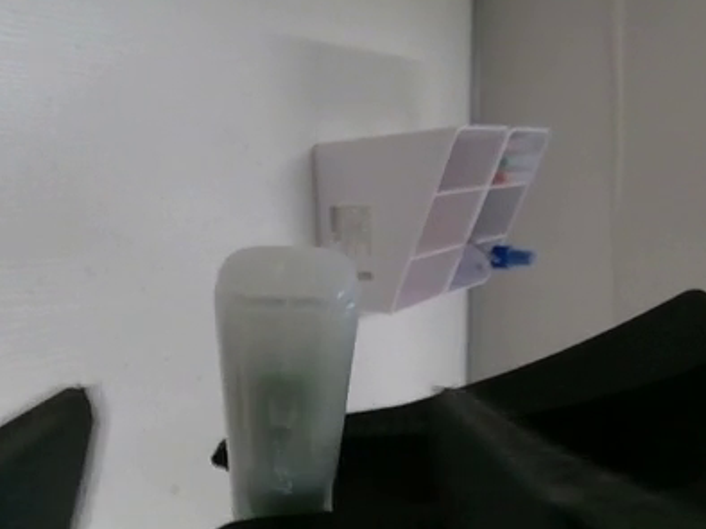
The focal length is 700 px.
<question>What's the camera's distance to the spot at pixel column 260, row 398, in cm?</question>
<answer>13.0 centimetres</answer>
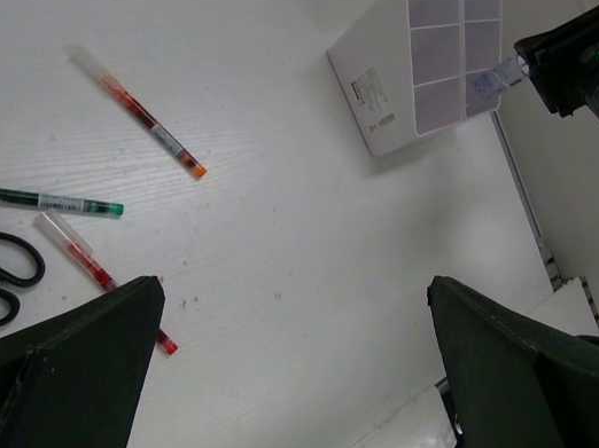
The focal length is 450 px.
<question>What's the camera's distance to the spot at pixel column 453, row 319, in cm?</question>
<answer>12.6 centimetres</answer>
